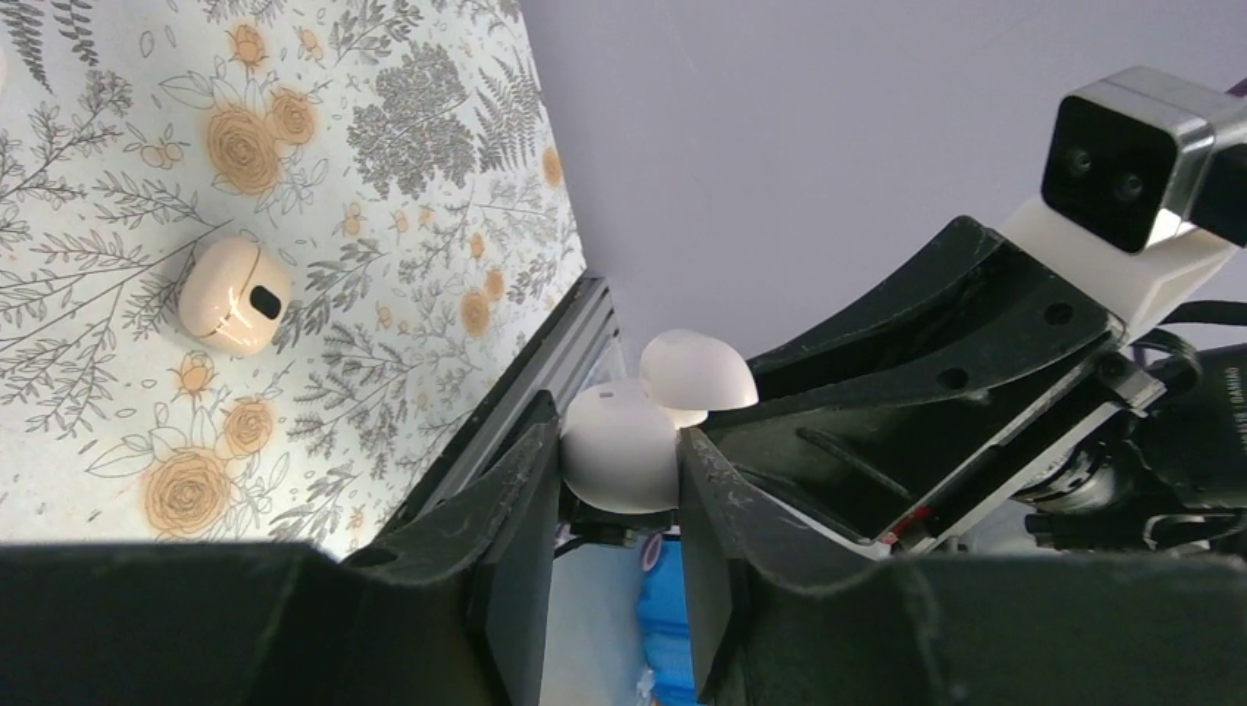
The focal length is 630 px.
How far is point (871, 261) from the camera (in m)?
0.682
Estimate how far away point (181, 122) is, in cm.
29.2
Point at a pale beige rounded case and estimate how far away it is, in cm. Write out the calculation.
Pixel: (236, 293)
Endpoints: (211, 344), (259, 248)
Size in the image = √((259 - 211)² + (344 - 248)²) = 107 px
Physical size ≈ 5.1 cm
Depth = focal length · physical size / size in the image = 630 · 5.1 / 107 = 30.0 cm
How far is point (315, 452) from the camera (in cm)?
36.1
